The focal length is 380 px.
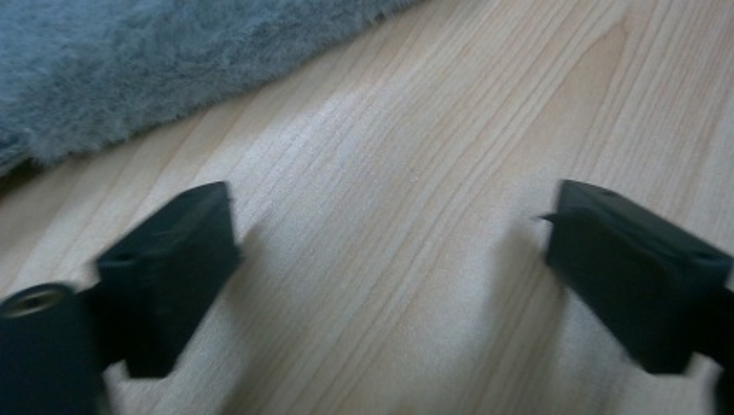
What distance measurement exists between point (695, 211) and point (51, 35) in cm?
17.4

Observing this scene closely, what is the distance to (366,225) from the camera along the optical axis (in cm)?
10.6

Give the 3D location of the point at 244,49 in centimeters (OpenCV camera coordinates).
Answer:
(-3.5, -4.5, 10.6)

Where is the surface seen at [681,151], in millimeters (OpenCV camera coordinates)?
(97, -18, 115)

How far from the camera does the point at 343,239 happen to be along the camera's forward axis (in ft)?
0.343

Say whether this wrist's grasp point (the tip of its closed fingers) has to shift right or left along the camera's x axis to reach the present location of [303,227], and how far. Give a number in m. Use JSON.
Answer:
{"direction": "left", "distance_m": 0.028}

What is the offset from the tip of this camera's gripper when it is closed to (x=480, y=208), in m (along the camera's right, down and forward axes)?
(0.023, -0.002, -0.004)

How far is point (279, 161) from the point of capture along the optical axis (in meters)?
0.112

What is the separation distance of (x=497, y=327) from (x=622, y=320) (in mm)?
32

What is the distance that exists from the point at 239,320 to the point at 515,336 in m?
0.071

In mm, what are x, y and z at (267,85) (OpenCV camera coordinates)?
(-32, -40, 121)

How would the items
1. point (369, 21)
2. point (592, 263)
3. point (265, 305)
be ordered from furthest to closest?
point (369, 21) > point (265, 305) > point (592, 263)

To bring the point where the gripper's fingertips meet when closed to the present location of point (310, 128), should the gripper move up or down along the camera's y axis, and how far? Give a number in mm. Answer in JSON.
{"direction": "up", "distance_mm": 26}

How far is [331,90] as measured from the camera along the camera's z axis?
0.397 feet

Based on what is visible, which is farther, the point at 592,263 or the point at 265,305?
the point at 265,305

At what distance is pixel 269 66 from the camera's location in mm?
115

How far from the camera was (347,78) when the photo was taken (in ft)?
0.402

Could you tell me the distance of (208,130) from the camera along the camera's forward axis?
115 mm

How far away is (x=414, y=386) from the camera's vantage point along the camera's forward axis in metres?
0.091

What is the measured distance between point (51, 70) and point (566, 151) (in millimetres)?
138

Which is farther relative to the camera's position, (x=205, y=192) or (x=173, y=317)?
(x=205, y=192)

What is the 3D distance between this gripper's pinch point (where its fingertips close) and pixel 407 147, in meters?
0.020

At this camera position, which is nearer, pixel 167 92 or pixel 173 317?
pixel 173 317

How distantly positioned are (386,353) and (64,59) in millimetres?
103

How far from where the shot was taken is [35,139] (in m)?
0.092

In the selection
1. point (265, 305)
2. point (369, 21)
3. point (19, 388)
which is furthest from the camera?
point (369, 21)
